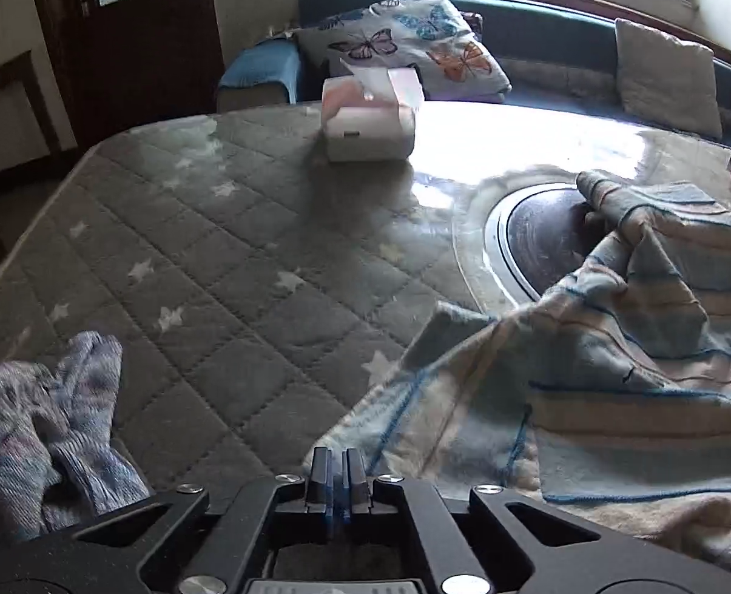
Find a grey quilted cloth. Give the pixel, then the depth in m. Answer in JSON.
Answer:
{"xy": [223, 287], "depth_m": 0.315}

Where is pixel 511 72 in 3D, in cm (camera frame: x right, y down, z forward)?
(62.6, -96.4, 168.1)

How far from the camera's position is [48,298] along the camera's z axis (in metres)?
0.314

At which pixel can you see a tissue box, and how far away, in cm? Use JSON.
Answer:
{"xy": [372, 117], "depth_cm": 41.7}

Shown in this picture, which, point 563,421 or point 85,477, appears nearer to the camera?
point 85,477

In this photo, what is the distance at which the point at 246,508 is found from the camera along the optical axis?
8.2 centimetres

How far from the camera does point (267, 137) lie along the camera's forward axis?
0.504 m

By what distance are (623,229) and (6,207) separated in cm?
269.4

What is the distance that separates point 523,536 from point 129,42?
2.438 meters

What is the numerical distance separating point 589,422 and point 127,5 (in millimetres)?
2419

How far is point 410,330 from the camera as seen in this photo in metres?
0.283

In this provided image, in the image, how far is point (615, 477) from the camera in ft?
0.616

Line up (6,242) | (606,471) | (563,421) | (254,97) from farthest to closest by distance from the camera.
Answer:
(6,242)
(254,97)
(563,421)
(606,471)

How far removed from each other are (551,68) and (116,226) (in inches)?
74.89

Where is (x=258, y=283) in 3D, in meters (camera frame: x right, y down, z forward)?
(-0.076, -0.010, 0.316)

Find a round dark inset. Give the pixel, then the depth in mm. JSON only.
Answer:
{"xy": [538, 232], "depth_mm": 361}

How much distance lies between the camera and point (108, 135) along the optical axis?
203.5 cm

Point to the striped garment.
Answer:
[636, 360]

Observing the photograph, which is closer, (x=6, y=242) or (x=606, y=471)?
(x=606, y=471)

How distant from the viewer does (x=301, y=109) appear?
0.566 m

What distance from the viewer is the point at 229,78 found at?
1138mm
